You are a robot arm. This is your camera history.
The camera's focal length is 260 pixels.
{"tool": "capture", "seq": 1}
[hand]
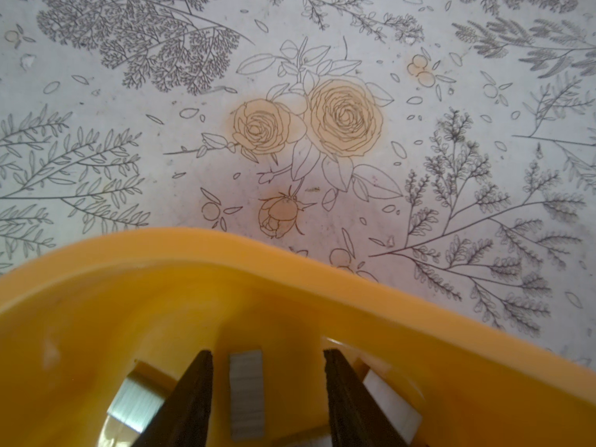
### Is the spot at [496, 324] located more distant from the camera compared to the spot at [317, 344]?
Yes

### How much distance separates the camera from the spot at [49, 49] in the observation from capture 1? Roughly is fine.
10cm

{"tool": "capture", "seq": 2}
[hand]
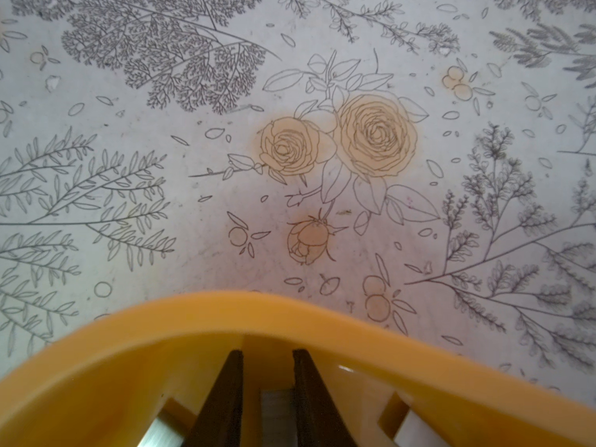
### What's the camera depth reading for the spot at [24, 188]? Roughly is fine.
9cm

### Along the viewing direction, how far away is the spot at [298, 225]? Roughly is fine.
11cm

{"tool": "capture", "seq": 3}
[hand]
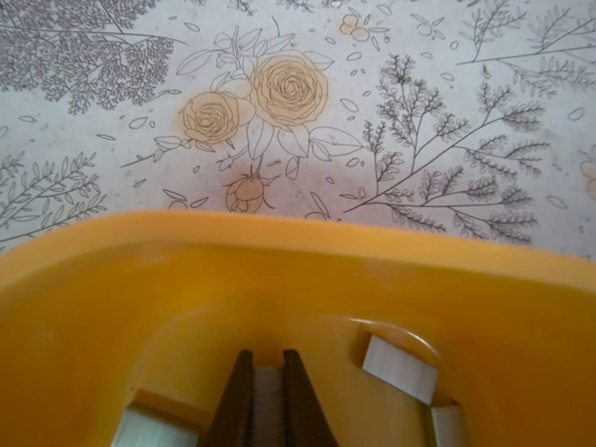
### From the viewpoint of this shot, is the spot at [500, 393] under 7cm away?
No

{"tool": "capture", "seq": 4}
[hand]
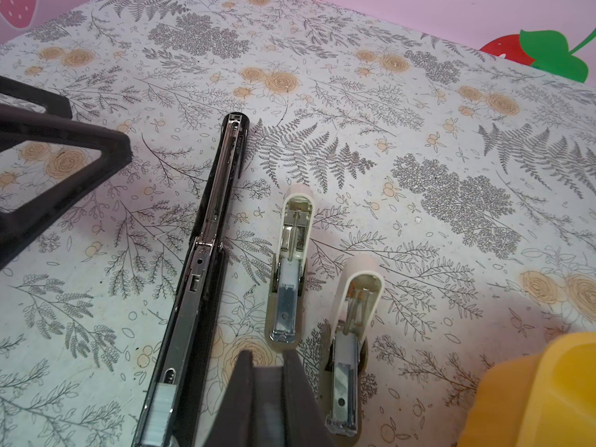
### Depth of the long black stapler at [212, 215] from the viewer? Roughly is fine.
21cm

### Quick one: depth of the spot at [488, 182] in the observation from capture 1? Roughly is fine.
14cm

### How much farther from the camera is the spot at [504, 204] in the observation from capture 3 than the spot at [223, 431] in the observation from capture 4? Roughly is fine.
7cm

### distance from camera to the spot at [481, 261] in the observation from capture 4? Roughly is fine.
25cm

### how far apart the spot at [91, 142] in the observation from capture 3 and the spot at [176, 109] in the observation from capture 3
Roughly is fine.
4cm

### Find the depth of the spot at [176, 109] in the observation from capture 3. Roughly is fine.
12cm

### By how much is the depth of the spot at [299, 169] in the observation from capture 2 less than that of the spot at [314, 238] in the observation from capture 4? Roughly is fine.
13cm

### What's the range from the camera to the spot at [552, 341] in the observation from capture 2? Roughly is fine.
13cm

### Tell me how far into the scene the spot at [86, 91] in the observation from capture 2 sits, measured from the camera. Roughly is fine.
10cm

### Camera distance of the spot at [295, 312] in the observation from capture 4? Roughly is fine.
19cm

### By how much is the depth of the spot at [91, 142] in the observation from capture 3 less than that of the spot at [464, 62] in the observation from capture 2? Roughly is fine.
3cm

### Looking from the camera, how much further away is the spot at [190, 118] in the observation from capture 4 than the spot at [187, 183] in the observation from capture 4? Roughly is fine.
4cm

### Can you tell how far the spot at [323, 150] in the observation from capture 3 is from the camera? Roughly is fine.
13cm

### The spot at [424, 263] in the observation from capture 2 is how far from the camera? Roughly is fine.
12cm

